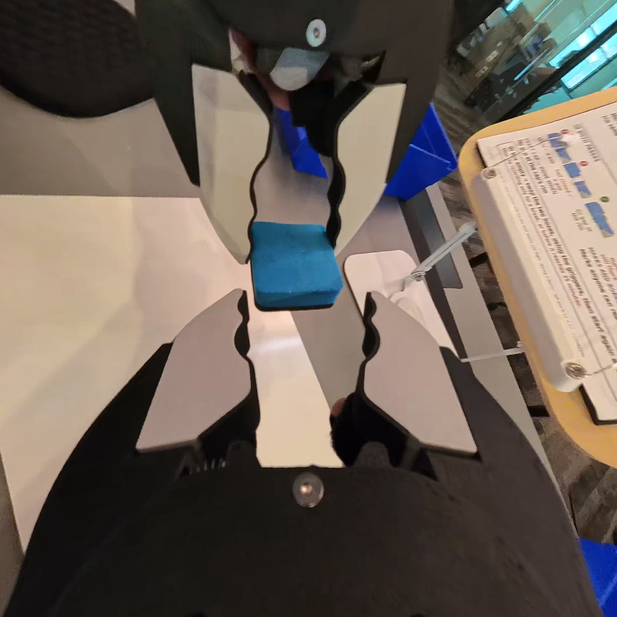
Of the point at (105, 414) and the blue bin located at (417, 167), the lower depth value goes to the point at (105, 414).
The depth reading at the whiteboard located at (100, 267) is 0.216 m.
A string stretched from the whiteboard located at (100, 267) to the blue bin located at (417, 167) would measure 0.450 m.
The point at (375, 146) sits 0.113 m from the camera.
